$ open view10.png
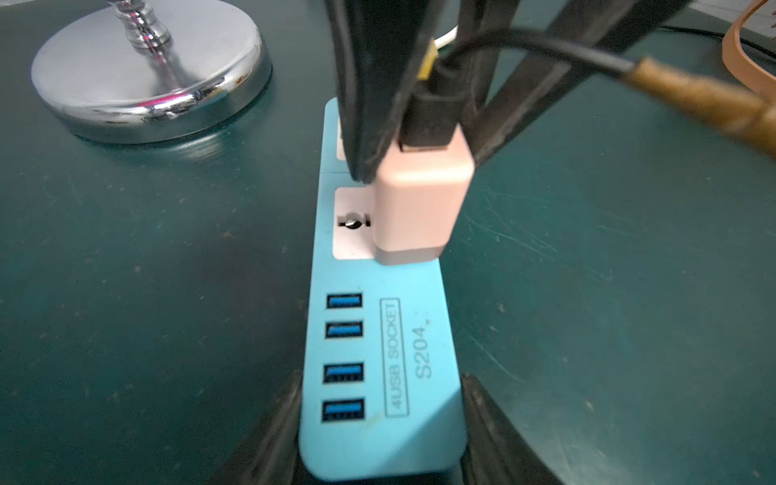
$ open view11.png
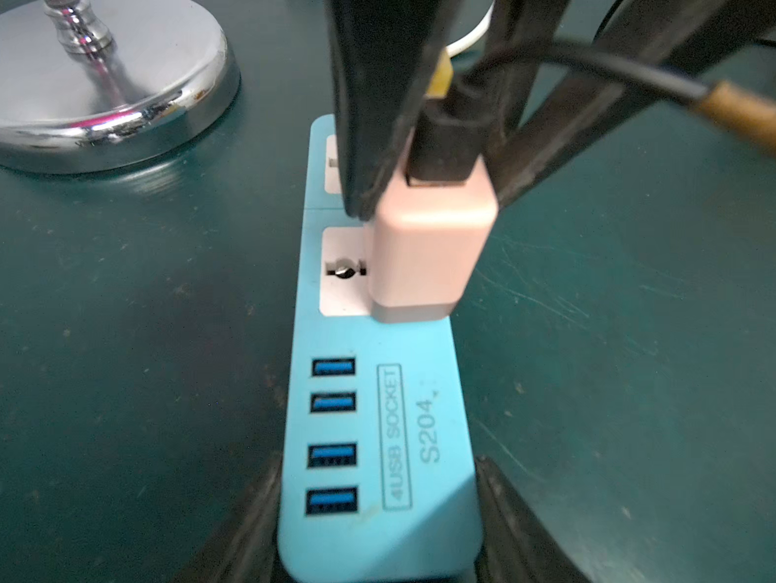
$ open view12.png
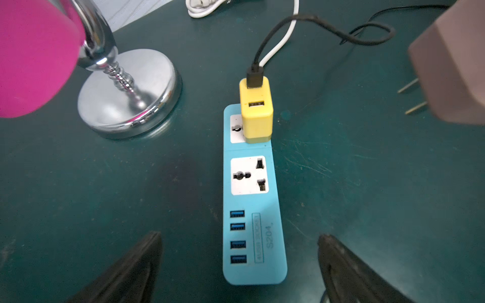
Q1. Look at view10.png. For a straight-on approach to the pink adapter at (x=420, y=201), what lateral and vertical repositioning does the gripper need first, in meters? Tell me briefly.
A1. It needs 0.010 m right and 0.063 m up.

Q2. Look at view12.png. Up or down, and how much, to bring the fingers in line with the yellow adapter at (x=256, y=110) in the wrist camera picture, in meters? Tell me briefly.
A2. Should be 0.053 m up.

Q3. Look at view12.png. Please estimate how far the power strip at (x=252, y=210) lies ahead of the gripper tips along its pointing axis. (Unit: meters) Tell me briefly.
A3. The power strip at (x=252, y=210): 0.041 m.

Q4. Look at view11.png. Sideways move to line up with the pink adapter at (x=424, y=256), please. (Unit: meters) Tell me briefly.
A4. Around 0.010 m right.

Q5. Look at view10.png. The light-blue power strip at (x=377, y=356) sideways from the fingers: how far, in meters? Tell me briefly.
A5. 0.002 m left, roughly.

